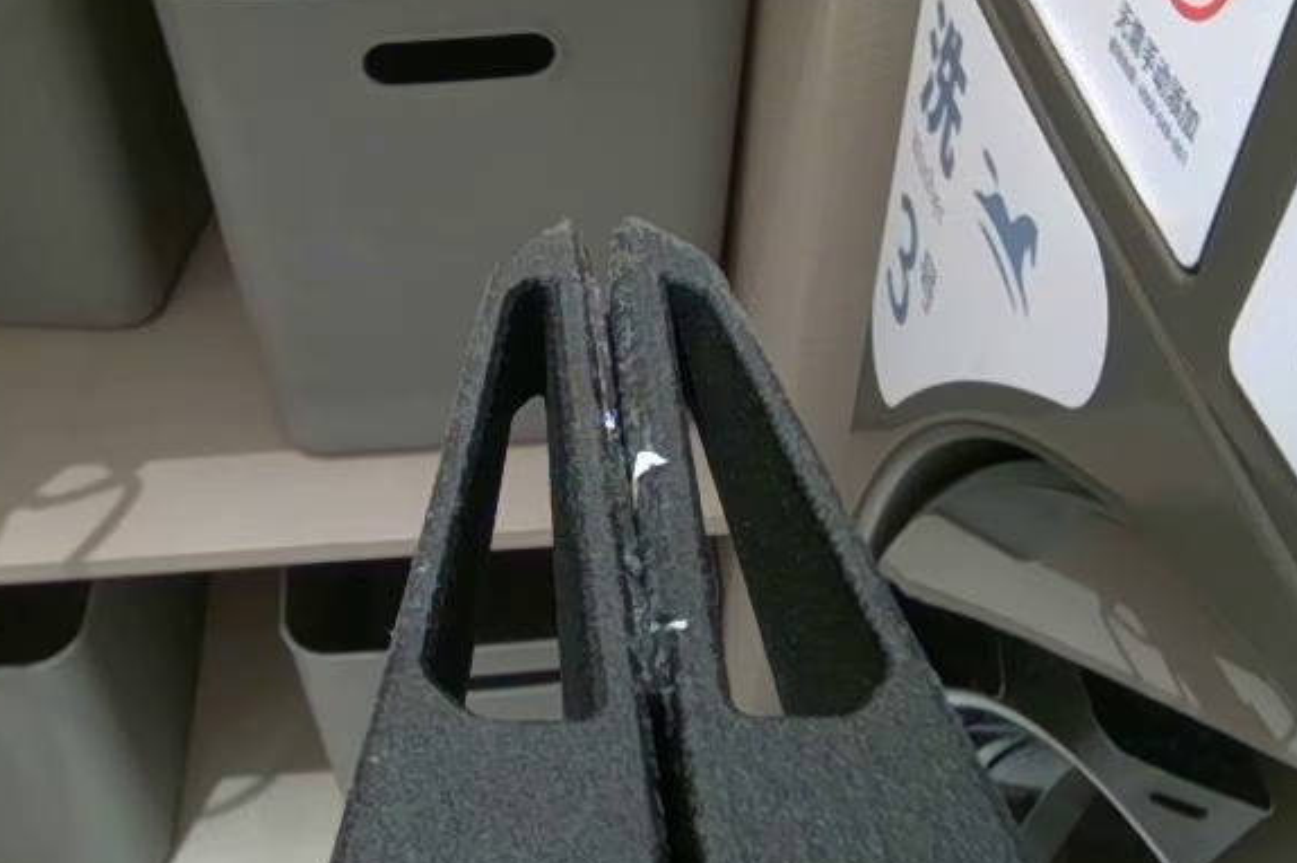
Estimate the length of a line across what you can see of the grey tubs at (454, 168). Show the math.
Actual size ~ 23.4 cm
Endpoints: (209, 188), (736, 146)
Apparent size = sqrt((736 - 209)**2 + (188 - 146)**2) = 529 px
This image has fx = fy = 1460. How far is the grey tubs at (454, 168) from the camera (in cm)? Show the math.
Distance = focal length * actual size / apparent size = 1460 * 23.4 / 529 = 64.6 cm
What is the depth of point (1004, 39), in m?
0.324
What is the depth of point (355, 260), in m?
0.683
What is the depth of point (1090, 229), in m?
0.284
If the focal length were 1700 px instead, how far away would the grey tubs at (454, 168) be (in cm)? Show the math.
Distance = focal length * actual size / apparent size = 1700 * 23.4 / 529 = 75.2 cm
